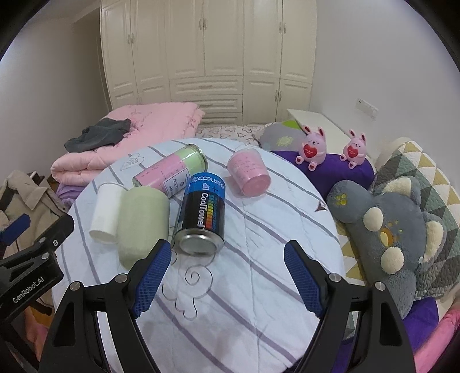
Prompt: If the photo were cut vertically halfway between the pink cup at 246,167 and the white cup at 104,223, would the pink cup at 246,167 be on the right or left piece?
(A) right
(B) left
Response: A

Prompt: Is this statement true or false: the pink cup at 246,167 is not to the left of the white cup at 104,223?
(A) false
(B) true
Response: B

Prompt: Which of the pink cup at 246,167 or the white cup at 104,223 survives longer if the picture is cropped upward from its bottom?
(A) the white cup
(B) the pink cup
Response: B

